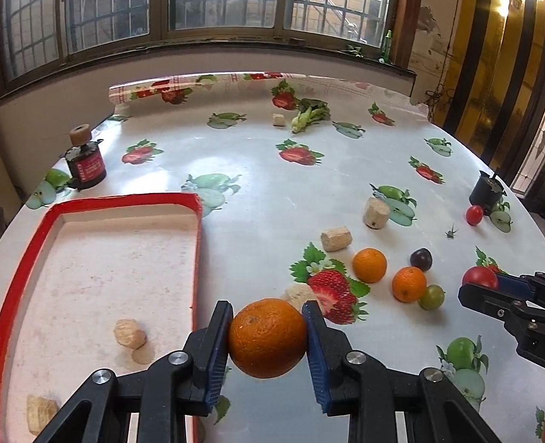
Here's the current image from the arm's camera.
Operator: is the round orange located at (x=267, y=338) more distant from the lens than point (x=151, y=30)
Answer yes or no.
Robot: No.
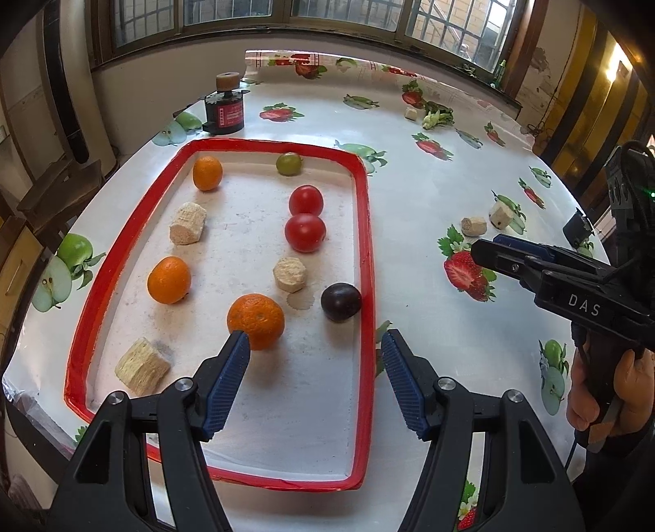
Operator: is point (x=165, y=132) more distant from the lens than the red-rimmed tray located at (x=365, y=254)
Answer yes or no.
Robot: Yes.
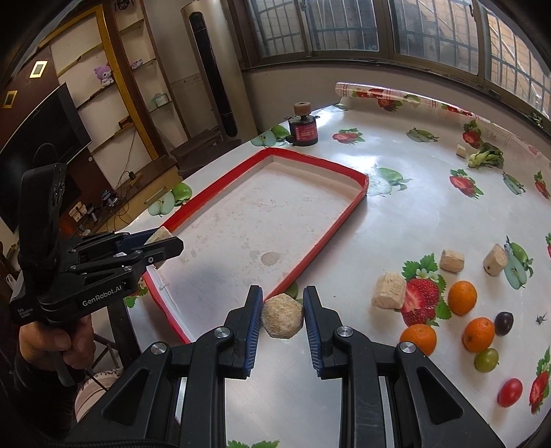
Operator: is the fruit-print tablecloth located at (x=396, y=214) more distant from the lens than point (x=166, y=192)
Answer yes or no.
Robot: No.
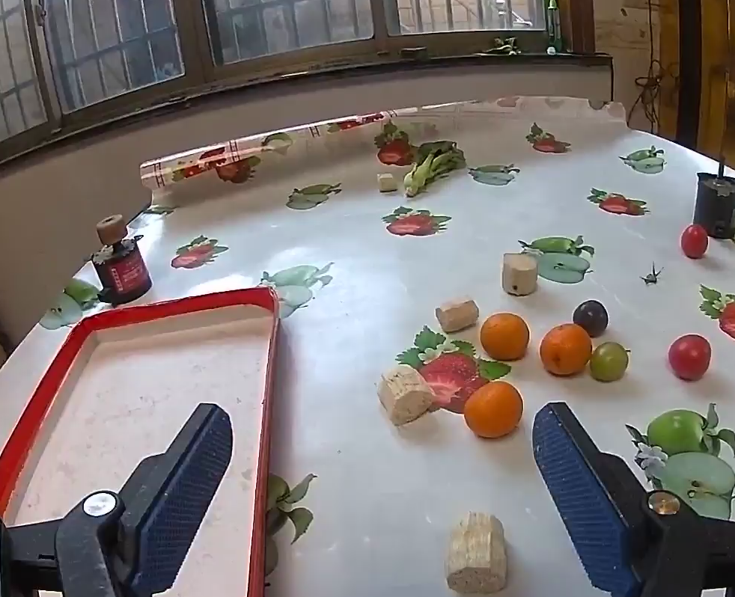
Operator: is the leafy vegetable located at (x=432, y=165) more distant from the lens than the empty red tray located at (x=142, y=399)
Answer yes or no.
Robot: Yes.
